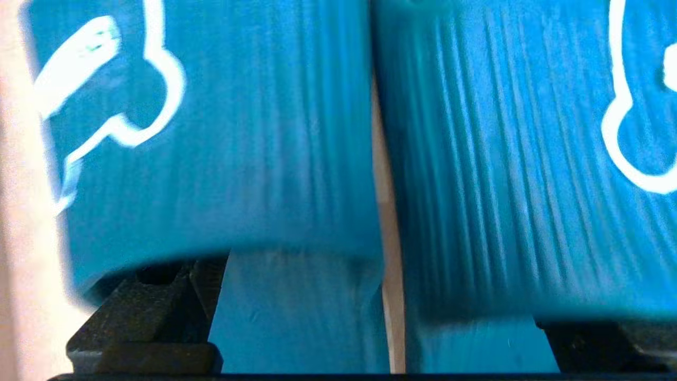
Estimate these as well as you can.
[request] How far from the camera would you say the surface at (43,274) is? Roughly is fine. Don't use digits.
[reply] nineteen centimetres
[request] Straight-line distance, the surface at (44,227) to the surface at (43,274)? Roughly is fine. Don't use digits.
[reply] three centimetres
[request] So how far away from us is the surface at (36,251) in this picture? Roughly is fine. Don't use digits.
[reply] nineteen centimetres
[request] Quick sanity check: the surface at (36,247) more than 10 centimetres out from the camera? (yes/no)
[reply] yes
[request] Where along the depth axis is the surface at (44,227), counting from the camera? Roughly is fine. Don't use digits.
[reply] eighteen centimetres
